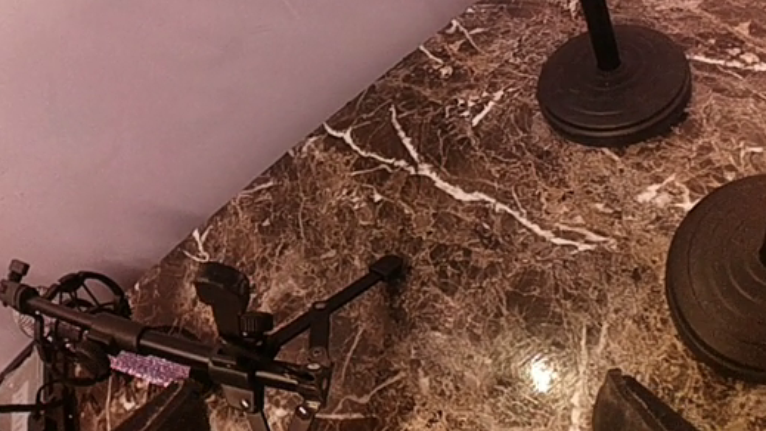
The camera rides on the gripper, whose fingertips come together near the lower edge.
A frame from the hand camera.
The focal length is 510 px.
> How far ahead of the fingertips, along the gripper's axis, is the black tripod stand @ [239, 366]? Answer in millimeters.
Approximately 92 mm
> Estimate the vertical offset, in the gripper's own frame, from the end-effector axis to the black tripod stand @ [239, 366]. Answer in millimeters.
98 mm down
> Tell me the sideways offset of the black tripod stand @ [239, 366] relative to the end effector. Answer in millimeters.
78 mm left
